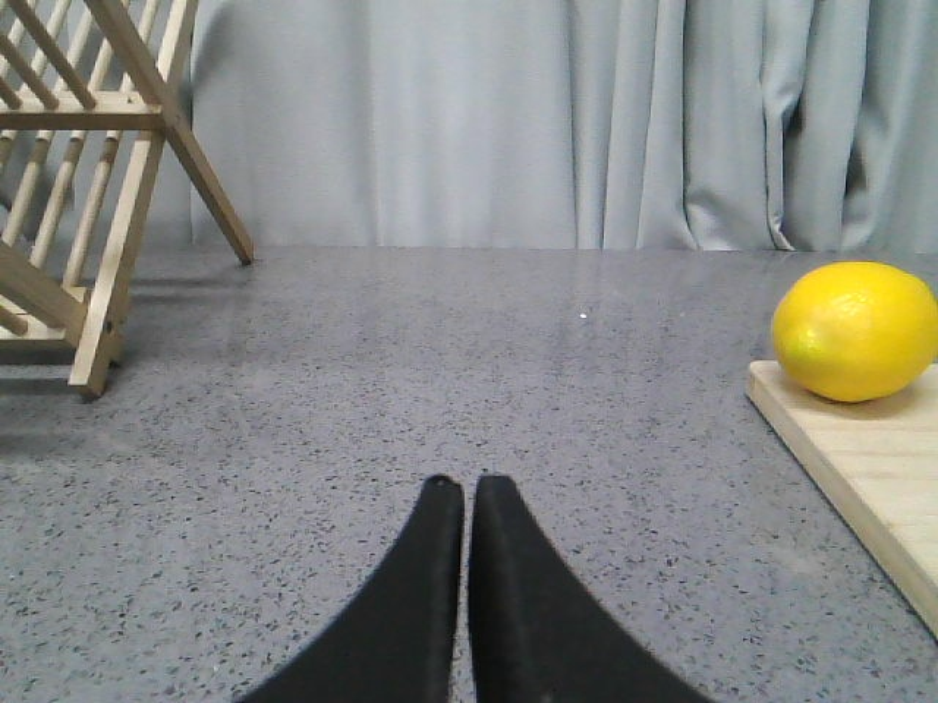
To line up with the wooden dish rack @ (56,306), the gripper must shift left.
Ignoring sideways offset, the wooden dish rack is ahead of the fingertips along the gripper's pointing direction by ten inches.
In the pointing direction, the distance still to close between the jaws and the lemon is eight inches.
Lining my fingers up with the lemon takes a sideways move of seven inches right.
